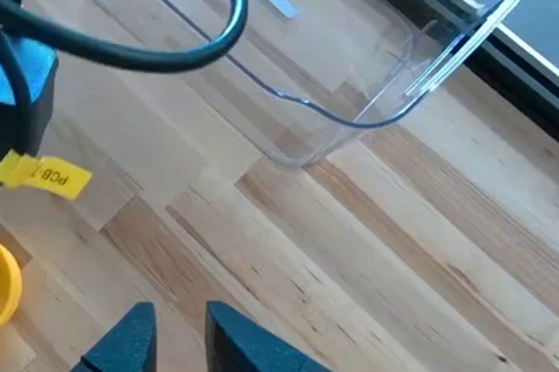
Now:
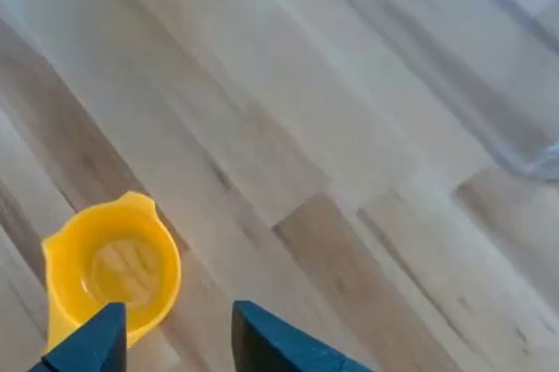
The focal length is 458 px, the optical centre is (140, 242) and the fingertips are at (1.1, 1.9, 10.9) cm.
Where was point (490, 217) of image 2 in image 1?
[264, 198]
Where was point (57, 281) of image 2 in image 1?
out of view
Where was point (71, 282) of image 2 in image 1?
out of view
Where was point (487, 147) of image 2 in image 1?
[257, 145]
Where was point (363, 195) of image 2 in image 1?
[169, 194]
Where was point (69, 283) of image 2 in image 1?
out of view
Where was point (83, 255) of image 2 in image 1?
out of view
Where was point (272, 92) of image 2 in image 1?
[90, 121]
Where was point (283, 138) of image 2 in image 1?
[102, 157]
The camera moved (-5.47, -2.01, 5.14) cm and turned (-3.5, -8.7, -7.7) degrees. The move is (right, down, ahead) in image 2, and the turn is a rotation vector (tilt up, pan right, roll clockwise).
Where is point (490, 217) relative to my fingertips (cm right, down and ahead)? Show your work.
Match in image 1: (264, 198)
Lens distortion: small
Corrected for the turn = (264, 198) rotated by (3.5, 8.7, 7.7) degrees = (351, 189)
Disparity in x = 351 − 490 = -139 px
Pixels from centre = 351 − 140 = 211 px
Depth = (focal length × move right − pixels from centre × move ahead) ÷ disparity = (458 × (-5.47) − 211 × 5.14) ÷ (-139) = (-2505.26 − 1084.54) ÷ (-139) = -3589.8 ÷ (-139) = 25.8 cm
Right of the camera ≈ 20.0 cm
Down from the camera ≈ -1.4 cm
Offset = (right, down, depth) − fingertips = (20.0, -1.4, 25.8) − (1.1, 1.9, 10.9) = (18.9, -3.3, 14.9) cm
Between the fingers? no
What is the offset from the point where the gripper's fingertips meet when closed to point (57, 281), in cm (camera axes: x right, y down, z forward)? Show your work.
Match in image 1: out of view, so can't triangulate
Estimated depth ≈ 24.8 cm
Right of the camera = (x − centre x) × depth ÷ focal length = (57 − 140) × 24.8 ÷ 458 = -4.5 cm
Down from the camera = (y − centre y) × depth ÷ focal length = (281 − 242) × 24.8 ÷ 458 = 2.1 cm
Offset = (right, down, depth) − fingertips = (-4.5, 2.1, 24.8) − (1.1, 1.9, 10.9) = (-5.6, 0.2, 13.9) cm
Between the fingers? no
